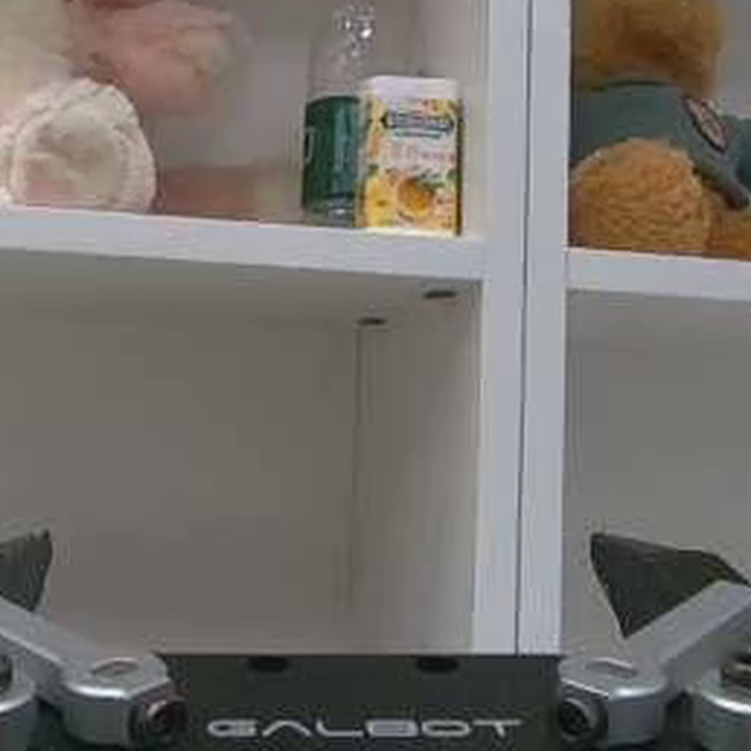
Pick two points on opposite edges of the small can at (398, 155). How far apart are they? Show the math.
Actual size ≈ 4.4 cm
Opposite edges: (362, 155), (458, 155)
Apparent size = 458 - 362 = 96 px
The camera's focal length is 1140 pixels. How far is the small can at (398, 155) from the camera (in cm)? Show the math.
Distance from the camera = focal length * actual size / apparent size = 1140 * 4.4 / 96 = 52.2 cm
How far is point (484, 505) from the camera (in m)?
0.477
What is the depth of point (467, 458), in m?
0.495
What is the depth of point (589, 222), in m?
0.524
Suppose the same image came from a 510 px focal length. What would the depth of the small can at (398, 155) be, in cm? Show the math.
Distance from the camera = focal length * actual size / apparent size = 510 * 4.4 / 96 = 23.4 cm
